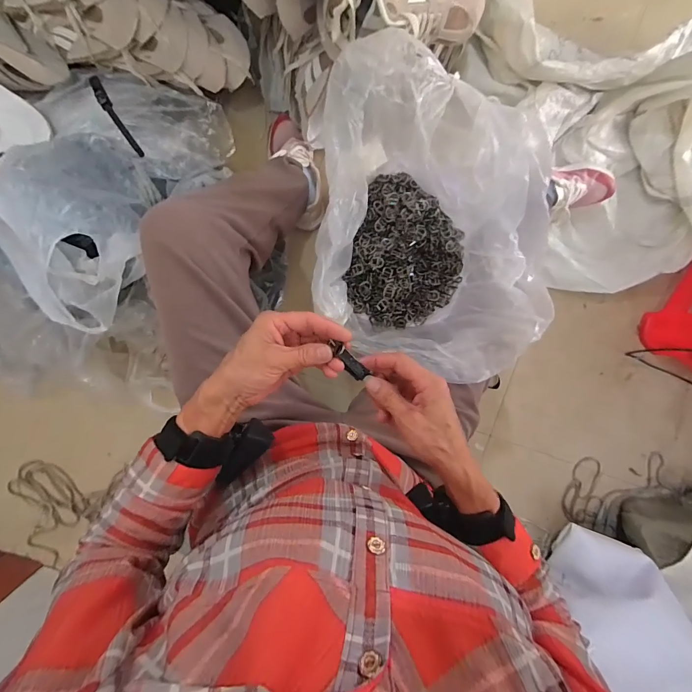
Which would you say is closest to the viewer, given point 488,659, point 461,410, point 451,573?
point 488,659

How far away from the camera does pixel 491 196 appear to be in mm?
488

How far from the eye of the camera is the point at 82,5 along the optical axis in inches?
20.94

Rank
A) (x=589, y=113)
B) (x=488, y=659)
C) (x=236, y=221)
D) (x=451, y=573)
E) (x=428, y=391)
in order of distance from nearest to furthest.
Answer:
(x=488, y=659)
(x=451, y=573)
(x=428, y=391)
(x=236, y=221)
(x=589, y=113)

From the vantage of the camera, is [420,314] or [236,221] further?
[420,314]

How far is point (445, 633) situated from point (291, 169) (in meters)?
0.71

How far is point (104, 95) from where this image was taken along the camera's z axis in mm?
594

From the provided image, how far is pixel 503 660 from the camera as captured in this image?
7.97 inches

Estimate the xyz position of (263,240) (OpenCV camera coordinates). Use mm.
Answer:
(-132, -169, 570)

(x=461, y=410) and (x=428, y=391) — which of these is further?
(x=461, y=410)

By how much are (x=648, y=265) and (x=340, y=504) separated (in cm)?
96.2

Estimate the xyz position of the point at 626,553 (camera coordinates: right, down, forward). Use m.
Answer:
(0.657, 0.486, 0.834)

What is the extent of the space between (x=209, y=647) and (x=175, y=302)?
1.131 feet

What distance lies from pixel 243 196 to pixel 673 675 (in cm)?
120.4

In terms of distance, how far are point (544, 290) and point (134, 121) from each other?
730 mm

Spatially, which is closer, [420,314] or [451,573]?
[451,573]

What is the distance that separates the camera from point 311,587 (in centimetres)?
20.7

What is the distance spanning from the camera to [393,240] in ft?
1.92

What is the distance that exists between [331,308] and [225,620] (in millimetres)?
347

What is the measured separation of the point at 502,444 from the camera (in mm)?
931

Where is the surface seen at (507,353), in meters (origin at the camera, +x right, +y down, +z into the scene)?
(0.210, 0.009, 0.464)

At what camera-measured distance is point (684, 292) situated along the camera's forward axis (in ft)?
2.81

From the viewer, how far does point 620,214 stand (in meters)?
0.91
